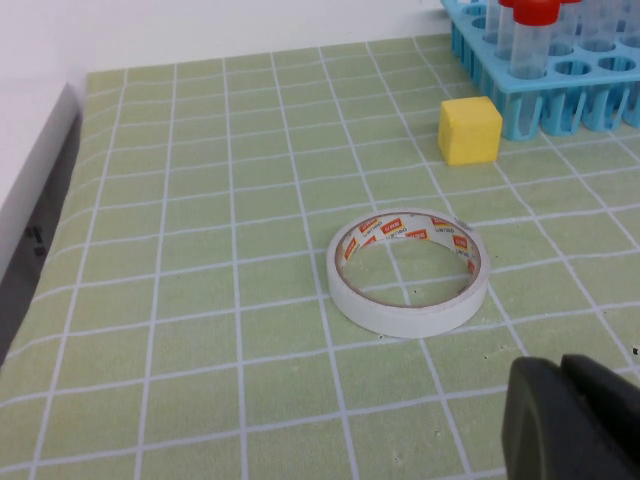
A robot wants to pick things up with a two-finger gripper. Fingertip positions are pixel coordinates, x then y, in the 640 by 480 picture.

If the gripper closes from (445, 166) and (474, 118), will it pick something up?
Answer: Yes

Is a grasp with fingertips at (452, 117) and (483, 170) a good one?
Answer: Yes

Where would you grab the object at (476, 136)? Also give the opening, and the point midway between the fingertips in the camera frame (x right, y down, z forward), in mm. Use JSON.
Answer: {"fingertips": [[429, 145], [505, 140]], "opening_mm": 54, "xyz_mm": [106, -76, 446]}

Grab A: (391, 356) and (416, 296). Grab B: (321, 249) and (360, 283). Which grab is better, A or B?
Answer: A

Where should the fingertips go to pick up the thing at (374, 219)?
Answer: [[450, 274], [506, 276]]

